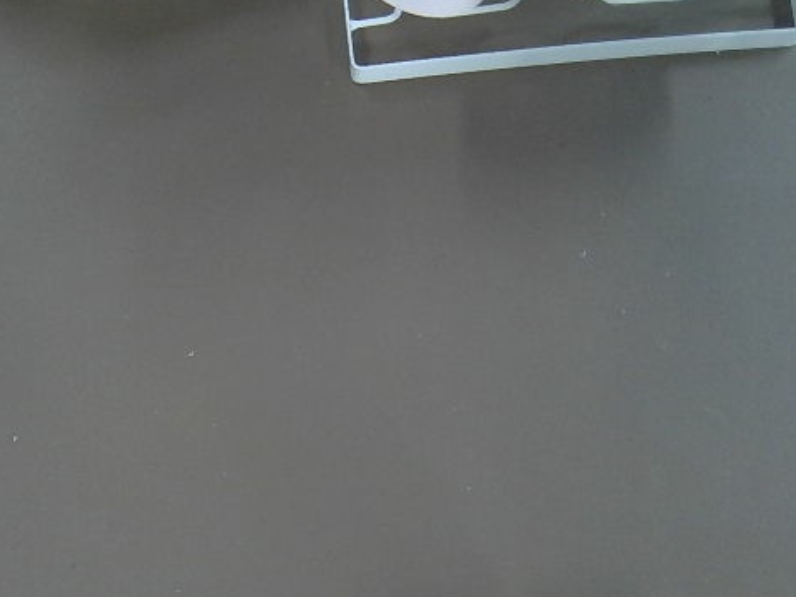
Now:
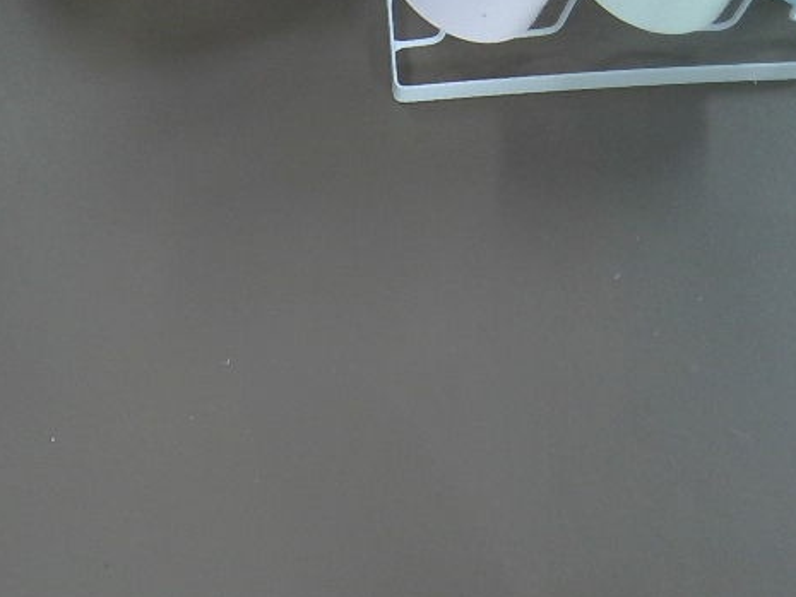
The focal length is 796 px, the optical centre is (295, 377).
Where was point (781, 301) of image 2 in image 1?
[749, 272]
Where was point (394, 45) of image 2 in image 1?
[350, 24]
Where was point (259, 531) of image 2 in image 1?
[230, 525]
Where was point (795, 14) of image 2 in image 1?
out of view
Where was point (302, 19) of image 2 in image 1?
[256, 2]
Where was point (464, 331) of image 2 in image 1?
[432, 313]
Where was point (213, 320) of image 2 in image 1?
[176, 312]
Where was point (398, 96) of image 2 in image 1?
[356, 77]
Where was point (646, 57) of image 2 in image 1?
[606, 30]
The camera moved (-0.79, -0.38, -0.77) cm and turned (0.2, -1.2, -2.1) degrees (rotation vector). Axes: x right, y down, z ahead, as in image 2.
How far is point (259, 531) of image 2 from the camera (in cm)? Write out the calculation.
Match in image 1: (230, 525)
Lens distortion: small
With the camera's turn undone = (230, 525) rotated by (-0.2, 1.2, 2.1) degrees = (241, 525)
Parallax in x = 241 - 259 = -18 px
Pixels from centre = 241 - 295 = -54 px
Depth = (focal length * move right - pixels from centre * move ahead) / parallax = (796 * (-0.79) - (-54) * (-0.77)) / (-18) = (-628.84 - 41.58) / (-18) = -670.42 / (-18) = 37.2 cm
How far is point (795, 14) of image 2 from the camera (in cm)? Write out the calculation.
Match in image 1: out of view, so can't triangulate
Depth ≈ 40.6 cm
